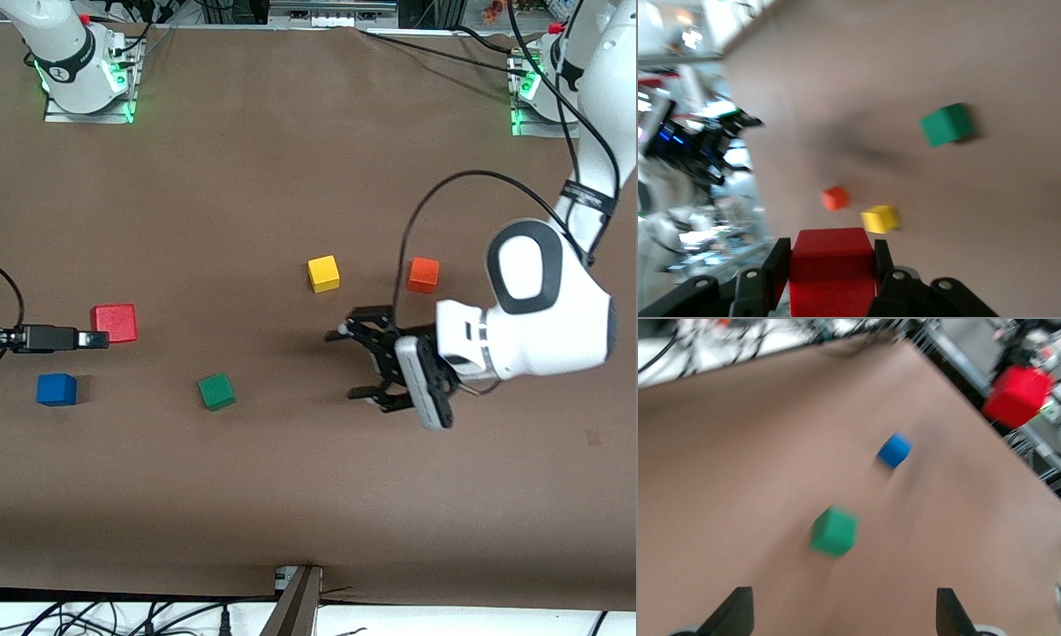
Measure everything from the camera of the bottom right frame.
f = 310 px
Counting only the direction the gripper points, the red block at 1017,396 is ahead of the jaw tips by 158 mm.
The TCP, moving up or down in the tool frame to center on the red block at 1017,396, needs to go 130 mm up.
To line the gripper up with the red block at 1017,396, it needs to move 163 mm to the right.
